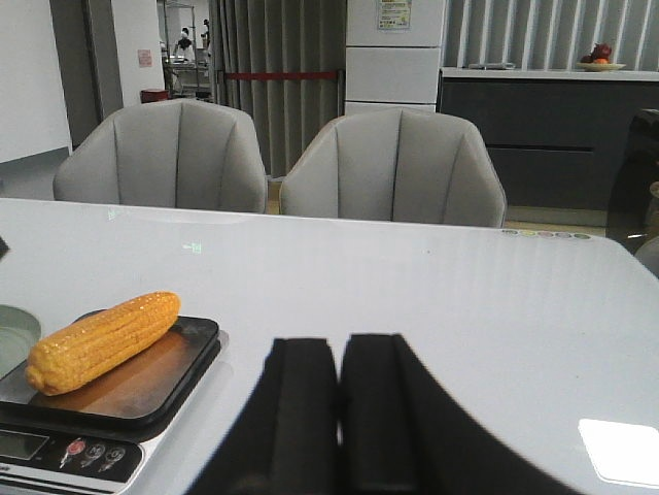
- I'm about to grab the corn. How wide is it?
[A] 4.3 cm
[B] 6.9 cm
[C] 11.0 cm
- [A] 4.3 cm
- I need the actual distance from the plate at [591, 67] to the corn at [88, 348], not the on-screen one.
[A] 699.8 cm
[B] 336.2 cm
[C] 3031.3 cm
[D] 1456.5 cm
- [B] 336.2 cm
- Could you tell me how long the corn is in the real world?
[A] 13.0 cm
[B] 26.5 cm
[C] 6.4 cm
[D] 53.9 cm
- [A] 13.0 cm
- The plate at [591, 67] and the corn: which is further from the camera?
[A] the corn
[B] the plate
- [B] the plate
